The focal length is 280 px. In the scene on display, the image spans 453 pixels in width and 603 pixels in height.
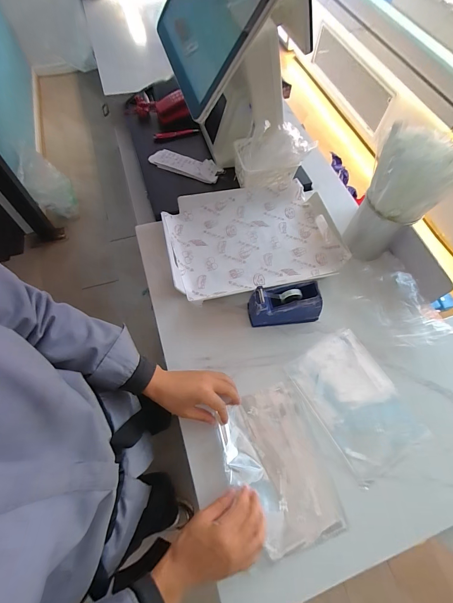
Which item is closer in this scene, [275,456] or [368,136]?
[275,456]

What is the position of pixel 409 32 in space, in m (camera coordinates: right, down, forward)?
(0.941, -1.384, 1.429)

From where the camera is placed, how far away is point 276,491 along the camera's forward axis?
1.457 feet

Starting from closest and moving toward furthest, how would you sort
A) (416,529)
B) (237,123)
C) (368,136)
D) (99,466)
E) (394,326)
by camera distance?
(99,466), (416,529), (394,326), (237,123), (368,136)

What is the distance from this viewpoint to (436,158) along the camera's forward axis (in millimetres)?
442

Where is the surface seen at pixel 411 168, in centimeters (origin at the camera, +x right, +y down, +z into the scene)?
(30.1, -21.8, 45.5)

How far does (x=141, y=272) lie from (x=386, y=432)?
1423 millimetres

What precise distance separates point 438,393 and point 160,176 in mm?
803

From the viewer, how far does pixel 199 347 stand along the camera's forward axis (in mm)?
538

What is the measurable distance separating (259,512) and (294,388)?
0.200m

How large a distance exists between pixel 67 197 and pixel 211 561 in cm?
187.6

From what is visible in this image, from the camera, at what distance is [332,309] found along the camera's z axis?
590 millimetres

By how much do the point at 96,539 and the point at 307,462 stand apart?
321 millimetres

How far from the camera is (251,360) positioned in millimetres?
534

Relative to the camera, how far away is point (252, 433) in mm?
479

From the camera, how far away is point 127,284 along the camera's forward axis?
5.356 ft

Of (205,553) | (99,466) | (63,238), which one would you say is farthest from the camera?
(63,238)

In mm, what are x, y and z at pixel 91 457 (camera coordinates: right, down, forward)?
(-140, 162, 291)

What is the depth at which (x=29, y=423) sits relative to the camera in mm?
238

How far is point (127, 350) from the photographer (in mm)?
413

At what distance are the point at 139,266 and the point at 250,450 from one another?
1358 mm

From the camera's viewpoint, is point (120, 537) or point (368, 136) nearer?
point (120, 537)

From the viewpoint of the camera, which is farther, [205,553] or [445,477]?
[445,477]
